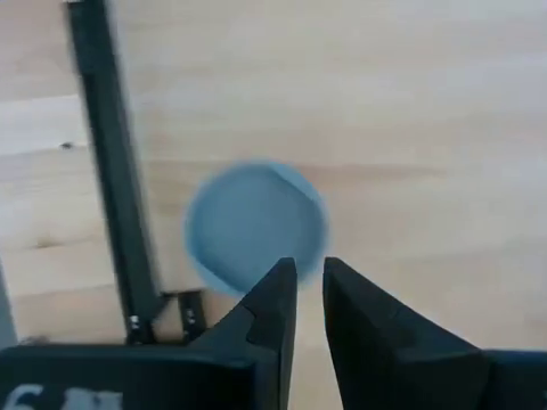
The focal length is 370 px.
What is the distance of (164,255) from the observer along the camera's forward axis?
8.74 inches

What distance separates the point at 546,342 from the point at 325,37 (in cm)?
41.0

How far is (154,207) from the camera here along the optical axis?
0.716 ft

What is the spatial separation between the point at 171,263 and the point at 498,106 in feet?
0.712

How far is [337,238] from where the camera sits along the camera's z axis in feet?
0.738

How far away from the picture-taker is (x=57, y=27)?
13.23 inches

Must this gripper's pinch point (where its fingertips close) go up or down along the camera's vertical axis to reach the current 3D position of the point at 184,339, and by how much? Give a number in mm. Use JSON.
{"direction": "down", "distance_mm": 114}

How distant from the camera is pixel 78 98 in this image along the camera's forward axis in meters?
0.345

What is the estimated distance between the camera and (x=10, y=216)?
358 mm

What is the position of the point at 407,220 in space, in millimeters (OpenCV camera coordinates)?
(82, 9, 225)

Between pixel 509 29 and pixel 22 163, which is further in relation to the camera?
pixel 22 163

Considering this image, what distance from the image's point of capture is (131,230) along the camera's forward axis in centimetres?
18.7

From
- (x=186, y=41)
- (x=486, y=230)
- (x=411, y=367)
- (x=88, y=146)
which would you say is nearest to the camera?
(x=411, y=367)

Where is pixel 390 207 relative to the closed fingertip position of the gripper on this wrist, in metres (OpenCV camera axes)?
(0.061, -0.018, 0.114)

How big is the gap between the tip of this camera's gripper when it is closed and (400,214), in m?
0.134

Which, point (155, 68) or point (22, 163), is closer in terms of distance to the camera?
point (155, 68)

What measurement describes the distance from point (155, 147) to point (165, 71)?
4.3 cm

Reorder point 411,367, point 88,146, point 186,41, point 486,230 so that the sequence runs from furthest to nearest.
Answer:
1. point 88,146
2. point 486,230
3. point 186,41
4. point 411,367

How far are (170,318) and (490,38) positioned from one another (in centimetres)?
34.7

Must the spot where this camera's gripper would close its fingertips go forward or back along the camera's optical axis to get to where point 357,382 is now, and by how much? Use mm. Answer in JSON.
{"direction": "back", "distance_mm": 36}

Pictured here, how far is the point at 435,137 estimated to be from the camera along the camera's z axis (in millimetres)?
219

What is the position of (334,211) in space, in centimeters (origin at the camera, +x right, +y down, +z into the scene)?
(3.7, 0.4, 22.3)

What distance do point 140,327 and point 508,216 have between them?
1.074ft

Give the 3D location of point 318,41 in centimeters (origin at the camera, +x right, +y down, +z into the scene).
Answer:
(2.5, -9.3, 20.9)

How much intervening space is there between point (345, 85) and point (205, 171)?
9.5 centimetres

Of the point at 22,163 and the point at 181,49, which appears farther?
the point at 22,163

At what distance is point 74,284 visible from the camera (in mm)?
362
